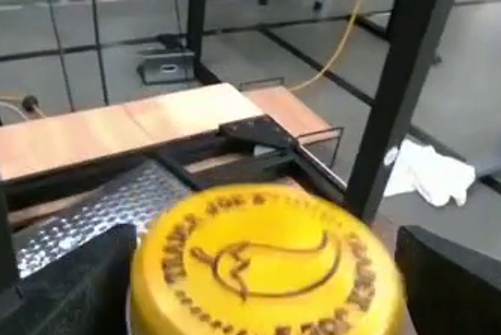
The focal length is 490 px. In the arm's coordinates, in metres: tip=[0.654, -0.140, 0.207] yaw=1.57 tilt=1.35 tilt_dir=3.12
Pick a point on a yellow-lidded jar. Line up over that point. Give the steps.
Yellow-lidded jar: at (269, 287)
Where the gripper would land: (272, 244)
Offset right in the image ≈ -0.004 m
Offset up in the image ≈ -0.026 m
Image right, in the arm's axes = (cos(yaw), sin(yaw)) = (cos(1.57), sin(1.57)) = (0.001, 1.000)
Image up, in the arm's axes = (-sin(yaw), cos(yaw)) = (-1.000, 0.001)
Move = offset right × image right + offset up × image up = -0.004 × (0.001, 1.000) + (-0.026) × (-1.000, 0.001) = (0.026, -0.004) m
Target = tip + move = (0.654, -0.140) + (0.026, -0.004) = (0.680, -0.144) m
Distance to move = √(0.026² + (-0.004)²) = 0.026 m
Lined up before the move (within 0.02 m)? 0.026 ≥ 0.02, so no
